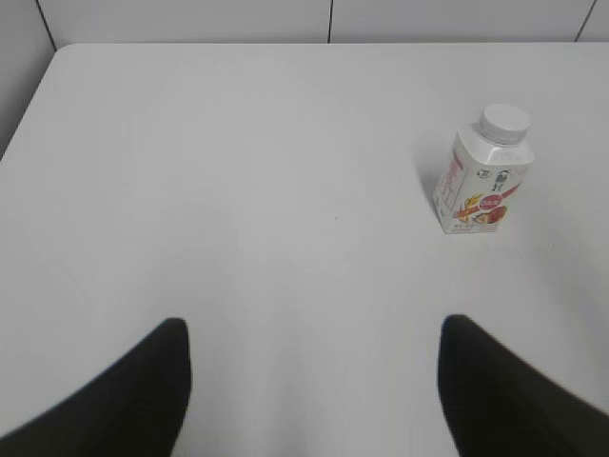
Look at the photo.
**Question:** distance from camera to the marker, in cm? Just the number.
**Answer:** Not visible.

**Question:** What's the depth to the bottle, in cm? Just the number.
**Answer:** 41.0

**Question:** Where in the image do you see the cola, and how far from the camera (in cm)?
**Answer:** Cola not found.

